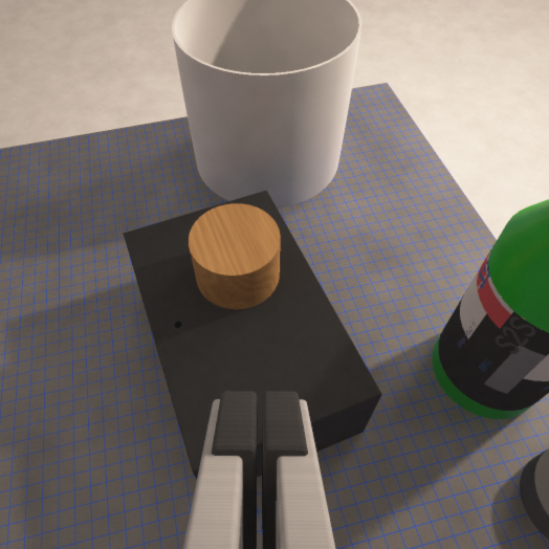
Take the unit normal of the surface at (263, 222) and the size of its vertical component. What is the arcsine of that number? ~90 degrees
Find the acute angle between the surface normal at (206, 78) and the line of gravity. ~90 degrees
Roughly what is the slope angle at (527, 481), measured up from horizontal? ~90 degrees
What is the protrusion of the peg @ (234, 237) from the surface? ~3.3 centimetres
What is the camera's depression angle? ~56 degrees
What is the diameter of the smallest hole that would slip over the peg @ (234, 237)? ~4.8 centimetres
